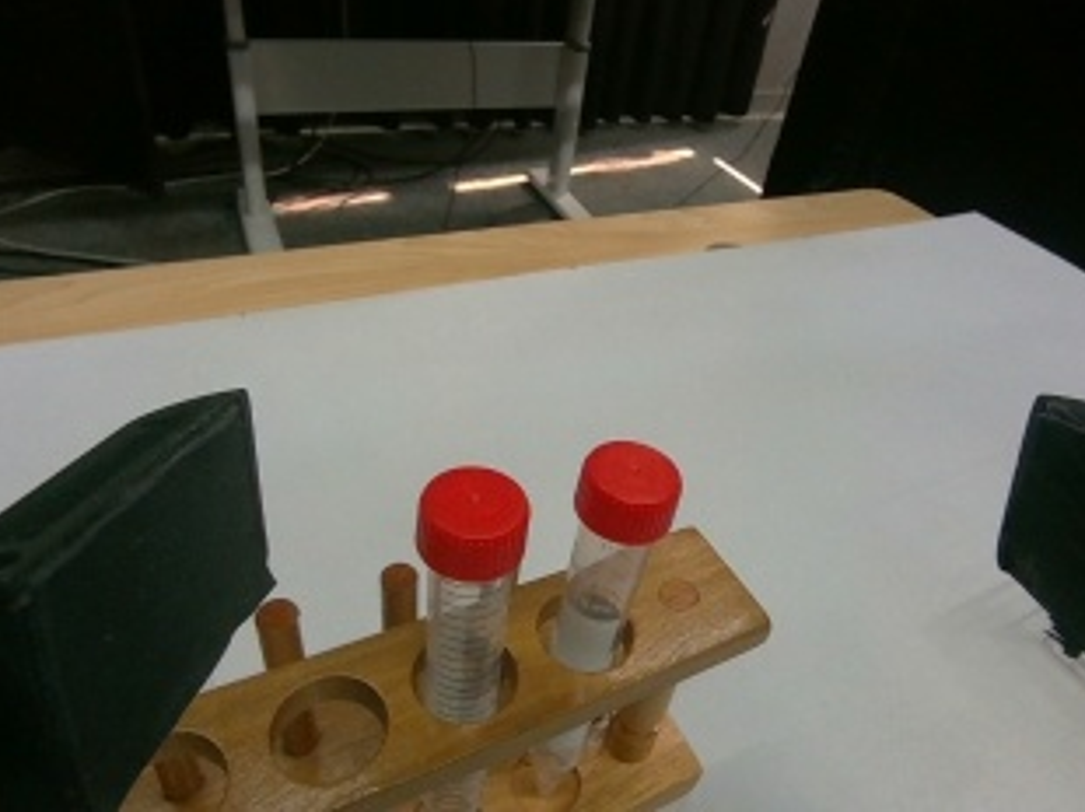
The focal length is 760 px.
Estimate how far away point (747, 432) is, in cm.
38.0
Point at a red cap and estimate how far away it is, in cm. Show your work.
Position in the image: (474, 505)
Endpoints: (472, 467), (472, 579)
Span in the image = 579 - 467 = 112 px
Real span: about 2.1 cm
Depth = focal length * real span / span in the image = 760 * 2.1 / 112 = 14.2 cm
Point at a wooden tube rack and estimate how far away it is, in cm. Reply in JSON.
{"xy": [393, 750], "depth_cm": 15.0}
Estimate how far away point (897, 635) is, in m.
0.295
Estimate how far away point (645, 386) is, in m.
0.398
